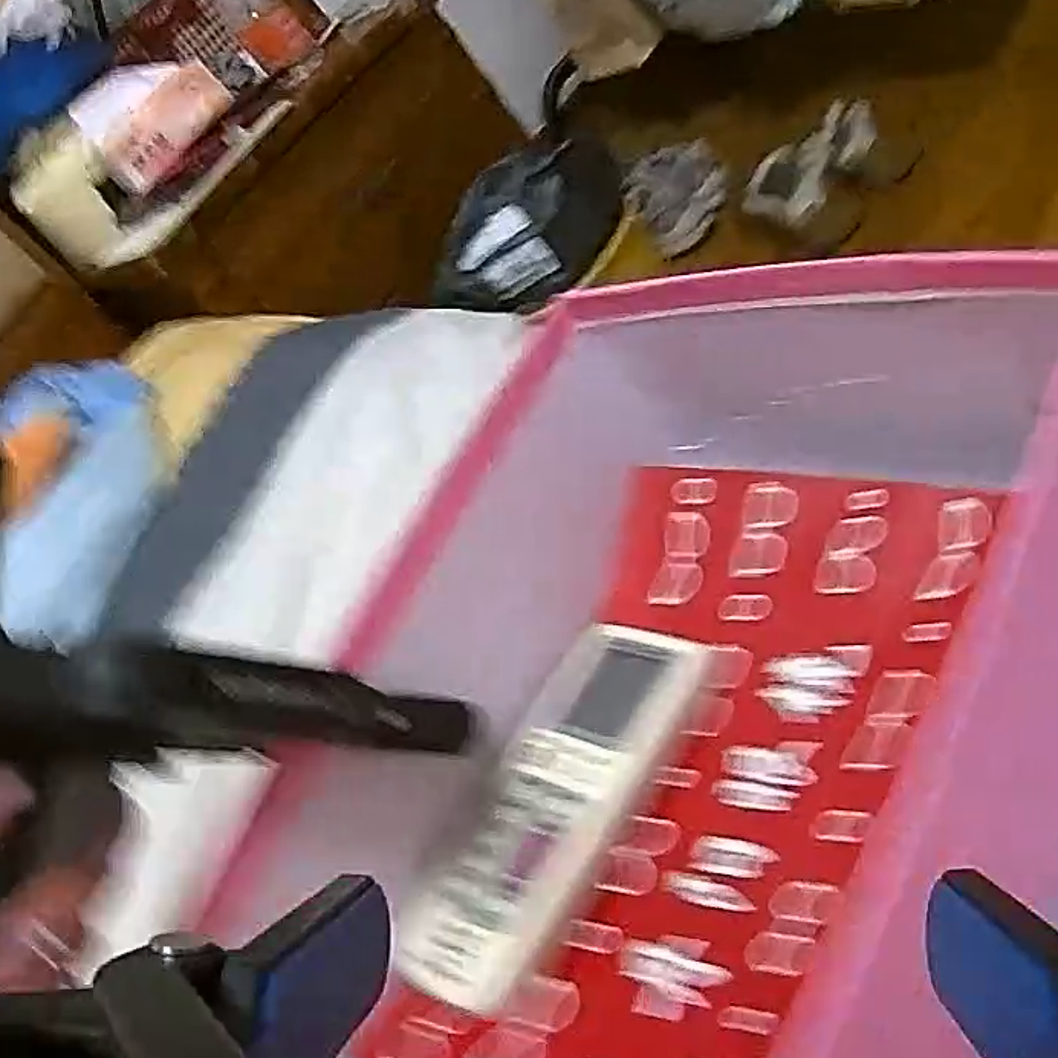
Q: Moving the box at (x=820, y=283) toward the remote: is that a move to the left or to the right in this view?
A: left
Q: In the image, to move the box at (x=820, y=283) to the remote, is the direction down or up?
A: down
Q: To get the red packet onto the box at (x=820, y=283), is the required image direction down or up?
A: up
